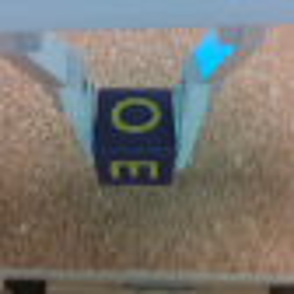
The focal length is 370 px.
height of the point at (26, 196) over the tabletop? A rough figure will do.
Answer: about 0.00 meters
